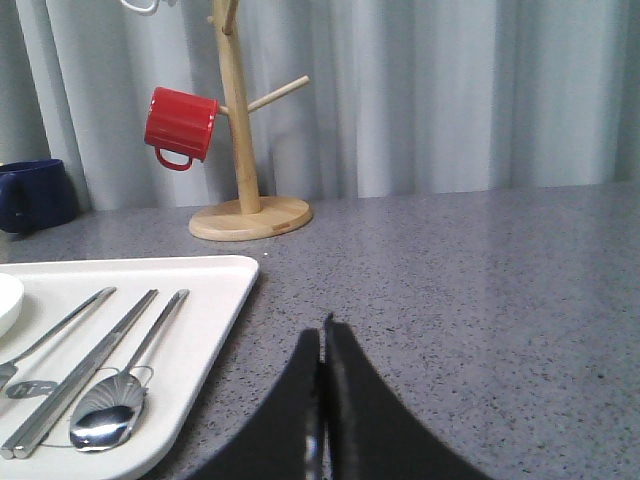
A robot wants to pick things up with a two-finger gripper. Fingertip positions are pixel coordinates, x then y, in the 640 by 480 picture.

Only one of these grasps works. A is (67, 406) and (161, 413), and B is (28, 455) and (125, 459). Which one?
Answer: A

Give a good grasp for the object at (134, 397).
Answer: [[45, 434], [164, 391]]

